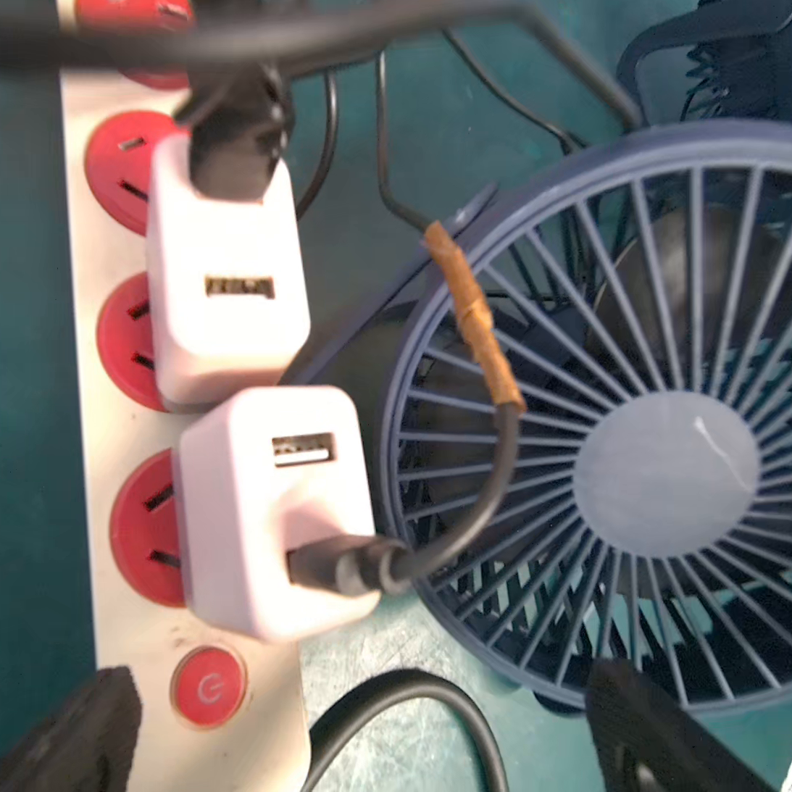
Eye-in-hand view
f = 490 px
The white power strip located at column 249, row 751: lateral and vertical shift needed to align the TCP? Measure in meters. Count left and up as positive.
[0.028, -0.038]

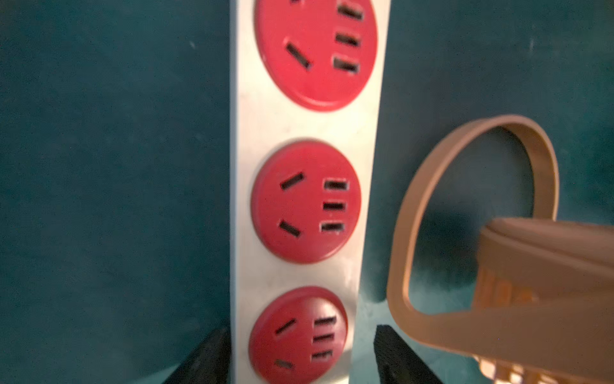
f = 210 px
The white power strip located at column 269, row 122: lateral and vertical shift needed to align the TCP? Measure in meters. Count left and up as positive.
[0.010, 0.078]

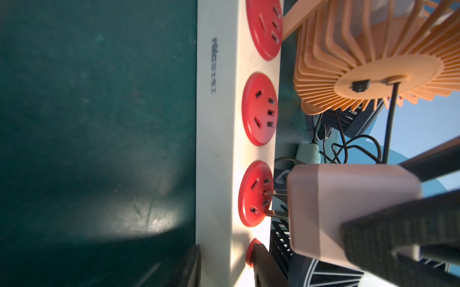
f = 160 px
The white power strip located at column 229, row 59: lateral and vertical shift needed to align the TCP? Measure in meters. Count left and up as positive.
[0.000, 0.089]

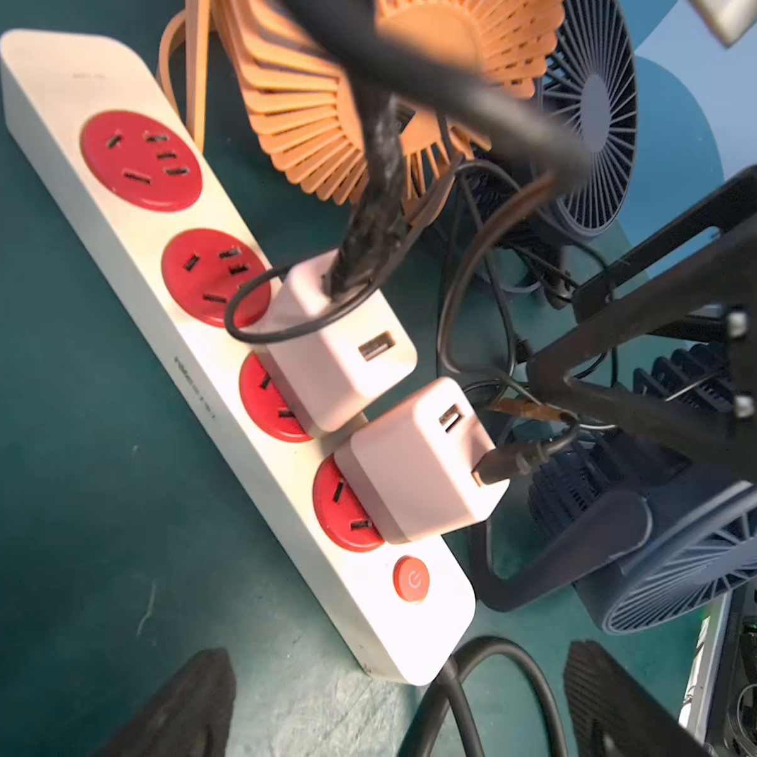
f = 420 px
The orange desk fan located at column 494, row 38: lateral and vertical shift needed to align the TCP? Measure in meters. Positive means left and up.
[-0.036, 0.129]

